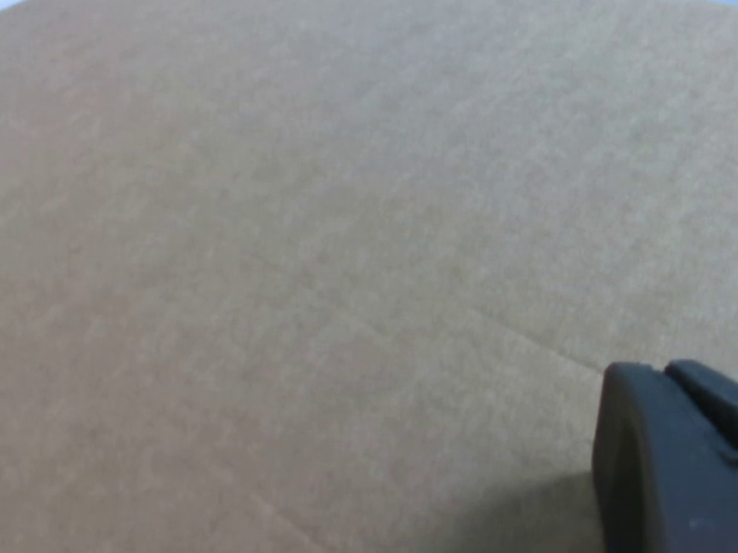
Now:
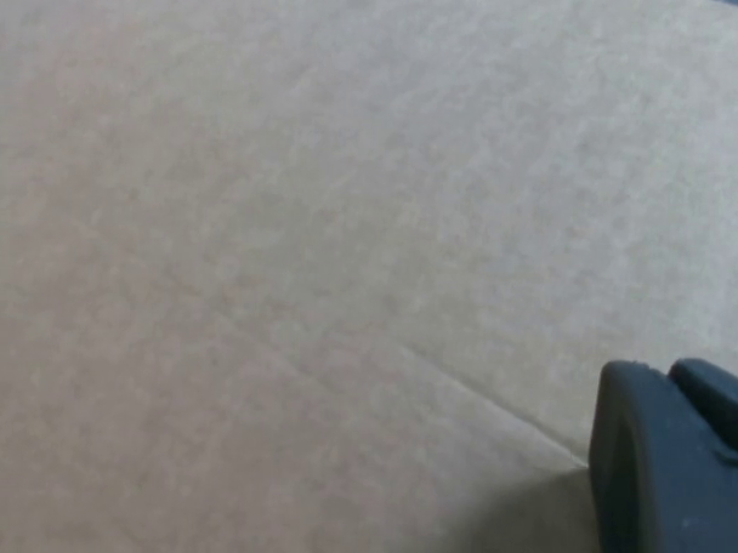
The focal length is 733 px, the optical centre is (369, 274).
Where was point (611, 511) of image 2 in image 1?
on the gripper
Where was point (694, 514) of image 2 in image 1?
on the gripper
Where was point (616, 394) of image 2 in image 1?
on the gripper
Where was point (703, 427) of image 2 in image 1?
on the gripper
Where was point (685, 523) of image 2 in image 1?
on the gripper
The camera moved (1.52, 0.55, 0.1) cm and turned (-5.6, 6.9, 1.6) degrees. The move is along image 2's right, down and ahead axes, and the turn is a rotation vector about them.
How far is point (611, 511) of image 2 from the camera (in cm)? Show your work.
In image 1: it moves with the camera, so can't triangulate
Depth ≈ 10.6 cm
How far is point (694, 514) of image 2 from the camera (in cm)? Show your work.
In image 1: it moves with the camera, so can't triangulate
Depth ≈ 7.5 cm
